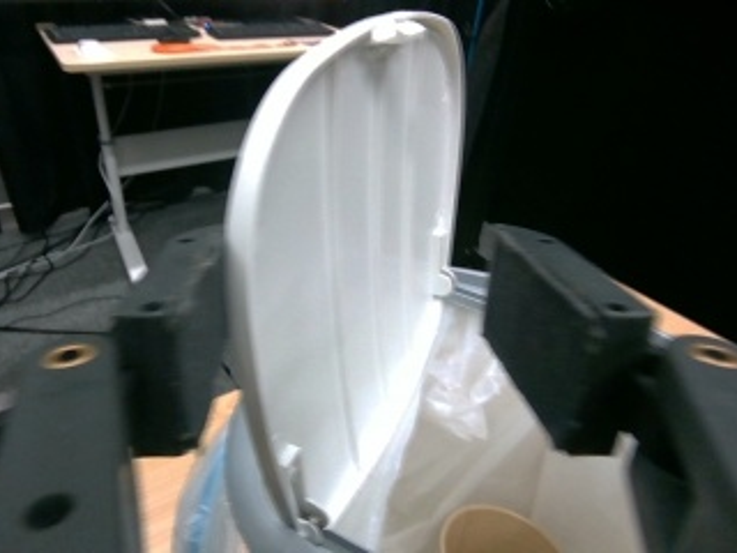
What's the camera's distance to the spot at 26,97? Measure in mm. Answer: 1629
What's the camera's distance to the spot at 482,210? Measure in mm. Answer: 1573
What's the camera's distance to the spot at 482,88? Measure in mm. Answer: 1406
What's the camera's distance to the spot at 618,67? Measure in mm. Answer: 1123
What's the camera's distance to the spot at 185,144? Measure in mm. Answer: 1867
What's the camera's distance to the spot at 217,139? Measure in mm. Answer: 1926
